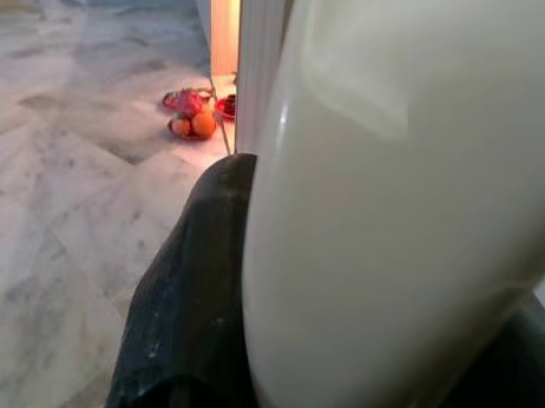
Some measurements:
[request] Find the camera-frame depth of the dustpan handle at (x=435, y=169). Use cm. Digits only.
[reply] 6.6
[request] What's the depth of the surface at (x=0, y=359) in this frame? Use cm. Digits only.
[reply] 86.6
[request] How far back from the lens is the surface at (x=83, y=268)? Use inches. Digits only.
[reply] 40.8
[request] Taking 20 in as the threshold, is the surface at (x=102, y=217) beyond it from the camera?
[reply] Yes
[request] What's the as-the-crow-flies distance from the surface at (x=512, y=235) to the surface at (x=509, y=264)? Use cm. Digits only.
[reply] 0.5
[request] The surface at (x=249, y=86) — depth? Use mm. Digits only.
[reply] 1061
